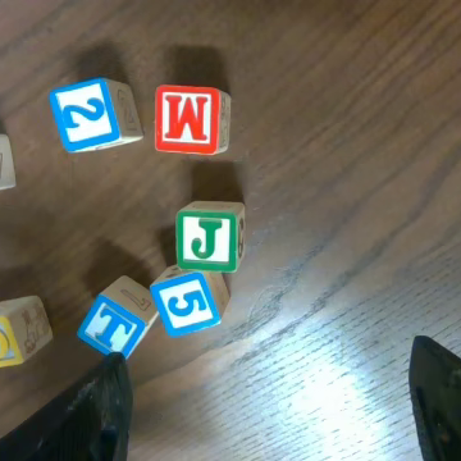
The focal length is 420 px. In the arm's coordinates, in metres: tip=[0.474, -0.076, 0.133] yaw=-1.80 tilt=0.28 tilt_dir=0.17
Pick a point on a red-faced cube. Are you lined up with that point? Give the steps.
Red-faced cube: pixel (192, 108)
Going straight down, the gripper lands at: (286, 247)
Gap right in the image ≈ -0.043 m
Gap up in the image ≈ 0.072 m
Image right, in the arm's axes = (cos(yaw), sin(yaw)) = (cos(-1.80), sin(-1.80)) = (-0.227, -0.974)
Image up, in the arm's axes = (-sin(yaw), cos(yaw)) = (0.974, -0.227)
Move = gap right × image right + gap up × image up = -0.043 × (-0.227, -0.974) + 0.072 × (0.974, -0.227) = (0.080, 0.026) m
New position = tip + move = (0.474, -0.076) + (0.080, 0.026) = (0.554, -0.050) m
Distance to move = √(0.080² + 0.026²) = 0.084 m
Lined up (within 0.02 m)? 0.084 ≥ 0.02, so no
